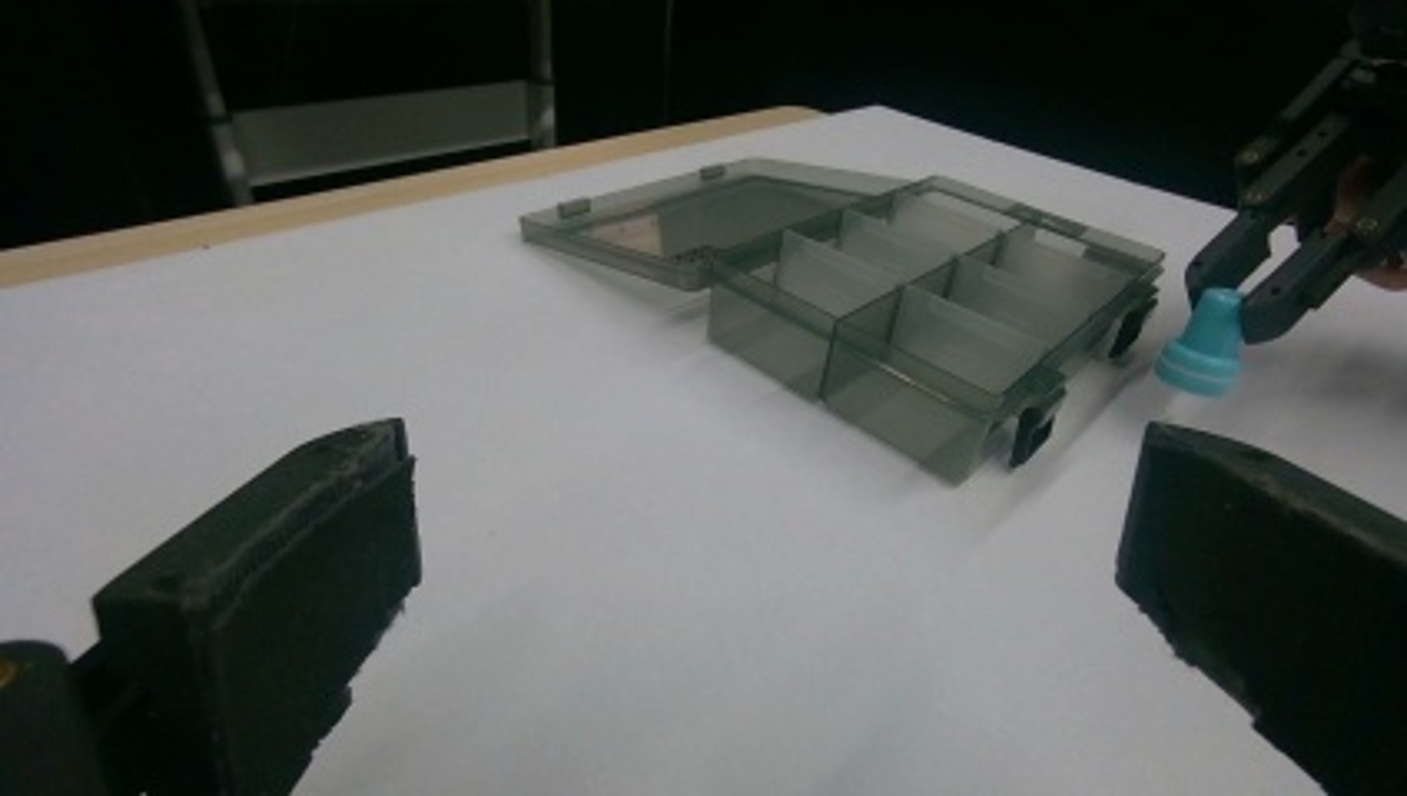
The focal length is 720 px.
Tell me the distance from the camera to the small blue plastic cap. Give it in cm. Its depth is about 27.5 cm.
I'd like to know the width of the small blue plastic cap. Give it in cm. About 2.2 cm, judging by the image.
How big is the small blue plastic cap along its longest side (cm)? 3.8 cm.
